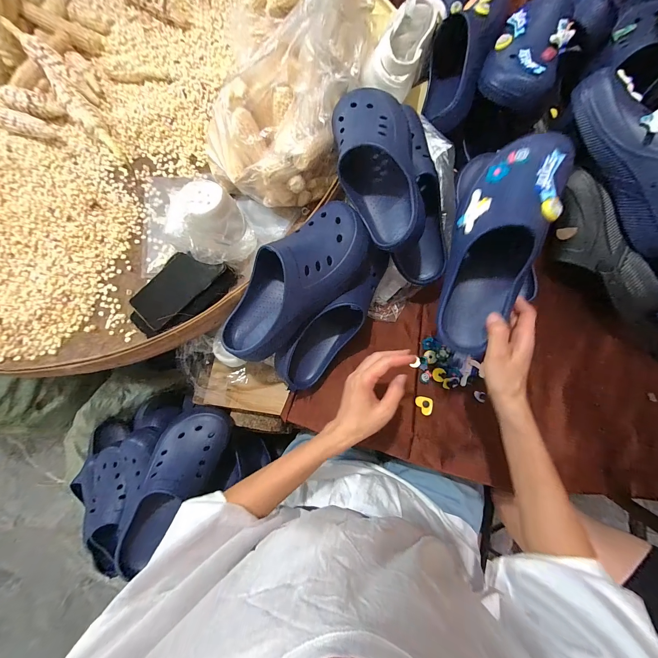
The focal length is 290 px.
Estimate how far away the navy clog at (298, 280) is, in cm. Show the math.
Endpoints: (222, 341), (361, 219)
Physical size ~ 27.5 cm
Apparent size = sqrt((361 - 222)**2 + (341 - 219)**2) = 185 px
Depth = focal length * physical size / apparent size = 290 * 27.5 / 185 = 43.1 cm
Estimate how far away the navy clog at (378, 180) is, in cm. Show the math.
Endpoints: (362, 88), (391, 252)
Physical size ~ 24.9 cm
Apparent size = sqrt((391 - 362)**2 + (252 - 88)**2) = 167 px
Depth = focal length * physical size / apparent size = 290 * 24.9 / 167 = 43.2 cm
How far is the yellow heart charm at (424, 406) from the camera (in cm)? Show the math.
Endpoints: (424, 396), (424, 415)
Physical size ~ 3.4 cm
Apparent size = 415 - 396 = 19 px
Depth = focal length * physical size / apparent size = 290 * 3.4 / 19 = 51.9 cm
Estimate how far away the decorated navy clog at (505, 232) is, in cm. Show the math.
Endpoints: (532, 133), (473, 358)
Physical size ~ 29.2 cm
Apparent size = sqrt((532 - 473)**2 + (358 - 133)**2) = 233 px
Depth = focal length * physical size / apparent size = 290 * 29.2 / 233 = 36.3 cm
